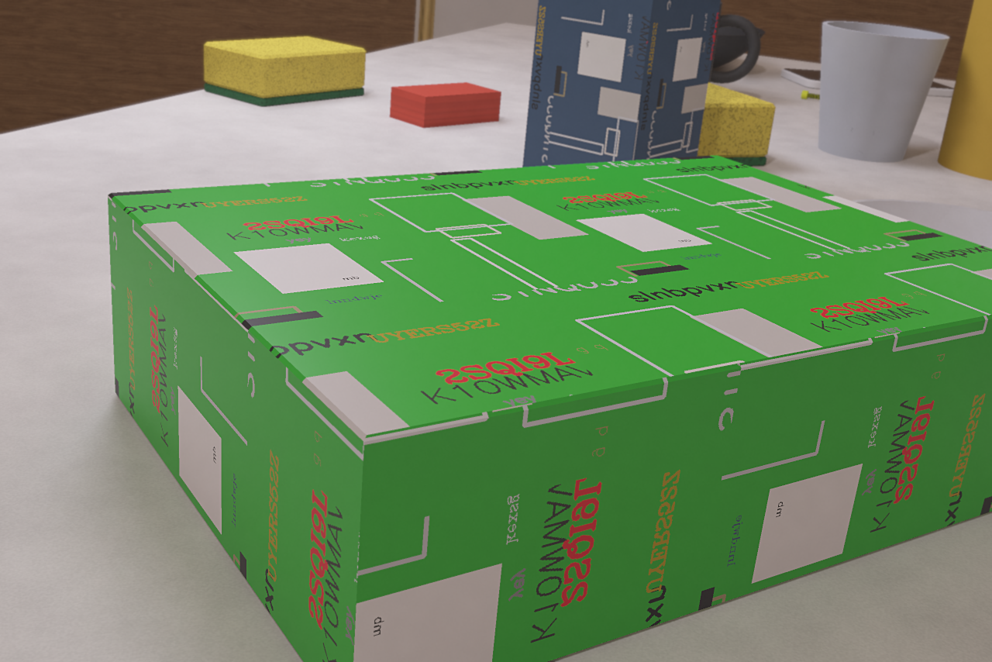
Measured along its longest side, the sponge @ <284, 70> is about 4.5 in.
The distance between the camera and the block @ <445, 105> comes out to 29.9 in.
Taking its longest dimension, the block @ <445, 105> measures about 3.0 in.
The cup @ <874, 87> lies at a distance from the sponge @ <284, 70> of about 15.5 in.
